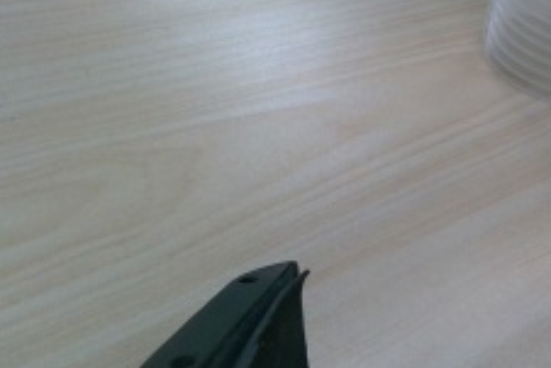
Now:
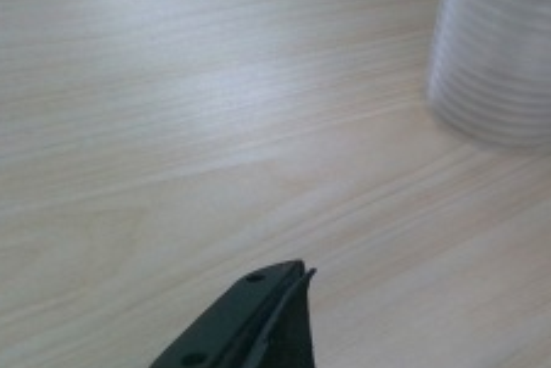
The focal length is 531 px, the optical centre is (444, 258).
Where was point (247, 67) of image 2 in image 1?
[299, 6]
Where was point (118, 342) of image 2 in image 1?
[179, 278]
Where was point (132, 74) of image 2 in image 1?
[185, 12]
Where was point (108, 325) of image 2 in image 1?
[169, 261]
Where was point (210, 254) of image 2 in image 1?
[266, 195]
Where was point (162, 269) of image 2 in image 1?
[219, 208]
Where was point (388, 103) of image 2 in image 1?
[443, 47]
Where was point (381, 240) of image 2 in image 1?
[436, 187]
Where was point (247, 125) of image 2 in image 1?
[300, 66]
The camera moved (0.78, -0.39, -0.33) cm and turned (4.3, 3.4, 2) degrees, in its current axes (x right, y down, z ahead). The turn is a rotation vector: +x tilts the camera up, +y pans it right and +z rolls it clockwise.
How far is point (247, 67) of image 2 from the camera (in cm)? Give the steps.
Match in image 1: (299, 6)
Lens distortion: small
Without the rotation = (299, 6) rotated by (-4.3, -3.4, -2) degrees = (262, 55)
Shift in x = 262 - 247 = 15 px
Pixels from centre = 262 - 444 = -182 px
Depth = (focal length * move right - pixels from centre * move ahead) / shift = (531 * 0.78 - (-182) * (-0.33)) / 15 = (414.18 - 60.06) / 15 = 354.12 / 15 = 23.6 cm
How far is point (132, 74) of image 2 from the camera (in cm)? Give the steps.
Match in image 1: (185, 12)
Lens distortion: small
Without the rotation = (185, 12) rotated by (-4.3, -3.4, -2) degrees = (146, 62)
Shift in x = 146 - 132 = 14 px
Pixels from centre = 146 - 444 = -298 px
Depth = (focal length * move right - pixels from centre * move ahead) / shift = (531 * 0.78 - (-298) * (-0.33)) / 14 = (414.18 - 98.34) / 14 = 315.84 / 14 = 22.6 cm
